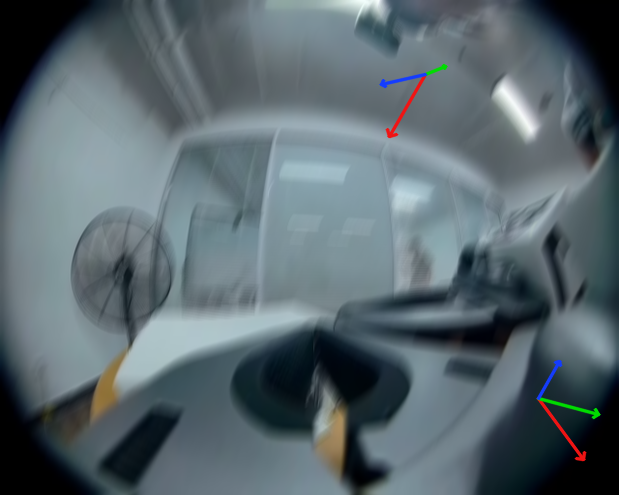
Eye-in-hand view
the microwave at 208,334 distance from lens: 219 millimeters.
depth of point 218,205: 1063 millimeters.
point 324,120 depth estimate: 1231 millimeters.
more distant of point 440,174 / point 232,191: Point 440,174.
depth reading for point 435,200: 1261 millimeters.
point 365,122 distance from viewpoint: 1289 millimeters.
